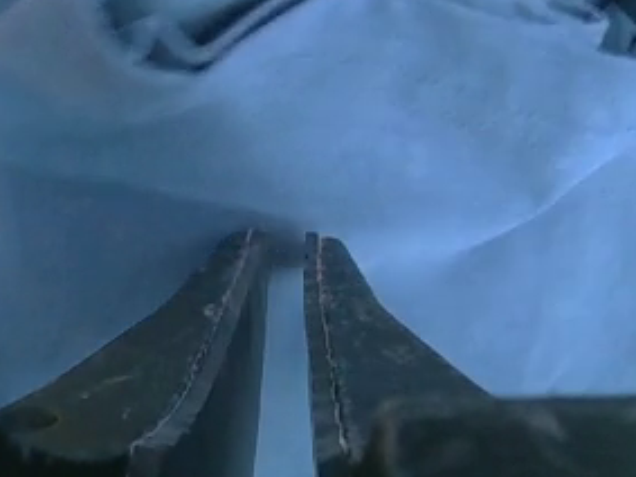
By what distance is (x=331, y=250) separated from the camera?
13.3cm

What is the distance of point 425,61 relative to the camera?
6.08 inches

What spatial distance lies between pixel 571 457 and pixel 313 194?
12.5 cm

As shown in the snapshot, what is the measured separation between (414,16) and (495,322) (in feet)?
0.24

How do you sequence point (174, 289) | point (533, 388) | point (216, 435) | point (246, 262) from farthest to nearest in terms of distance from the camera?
point (533, 388) → point (174, 289) → point (246, 262) → point (216, 435)

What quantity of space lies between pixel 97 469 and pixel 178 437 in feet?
0.08

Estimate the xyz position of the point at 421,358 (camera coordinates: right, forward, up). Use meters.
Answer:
(0.011, 0.092, -0.012)

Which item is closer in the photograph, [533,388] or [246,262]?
[246,262]

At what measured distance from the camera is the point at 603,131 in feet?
0.56

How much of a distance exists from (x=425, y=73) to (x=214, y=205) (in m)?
0.04

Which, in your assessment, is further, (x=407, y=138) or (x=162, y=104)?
(x=407, y=138)

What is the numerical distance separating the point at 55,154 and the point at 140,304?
31 mm

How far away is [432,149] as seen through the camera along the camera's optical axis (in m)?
0.16

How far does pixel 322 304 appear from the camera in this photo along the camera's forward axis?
108mm

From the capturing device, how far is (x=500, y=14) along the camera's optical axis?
15.9 cm

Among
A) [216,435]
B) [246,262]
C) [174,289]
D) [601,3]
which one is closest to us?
[216,435]

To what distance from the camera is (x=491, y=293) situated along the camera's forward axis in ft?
0.62

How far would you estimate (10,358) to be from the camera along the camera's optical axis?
0.487 ft

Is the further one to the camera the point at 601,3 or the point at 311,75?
the point at 601,3

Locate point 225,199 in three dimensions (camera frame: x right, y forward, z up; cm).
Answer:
(-1.6, 15.1, 0.7)

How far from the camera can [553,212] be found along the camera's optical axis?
190 mm

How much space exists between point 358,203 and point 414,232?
0.01 meters

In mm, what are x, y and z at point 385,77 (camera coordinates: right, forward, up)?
(12, 153, 28)
